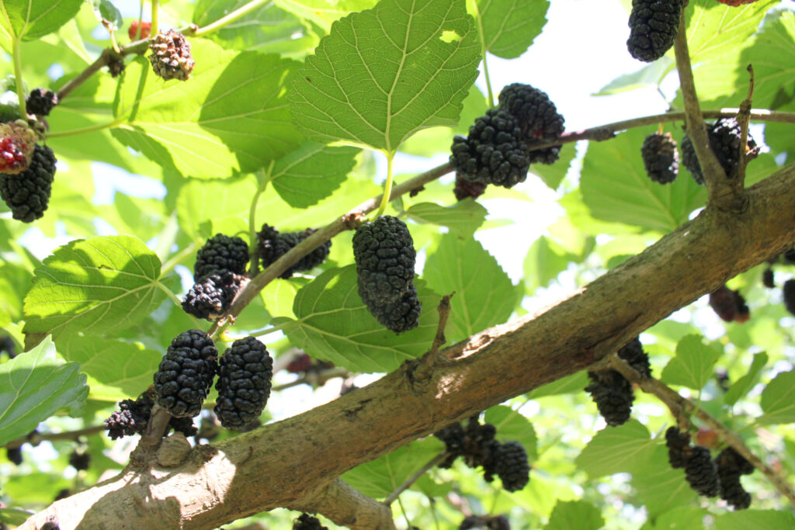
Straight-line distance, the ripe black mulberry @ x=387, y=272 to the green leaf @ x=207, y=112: 8.9 centimeters.
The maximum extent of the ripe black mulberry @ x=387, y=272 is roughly 2.7 centimeters.
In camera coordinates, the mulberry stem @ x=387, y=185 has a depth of 21.9 centimeters.
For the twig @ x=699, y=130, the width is 0.4 centimeters.
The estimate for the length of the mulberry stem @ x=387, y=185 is 1.6 centimeters.
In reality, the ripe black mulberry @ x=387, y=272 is 1.3 centimeters wide.
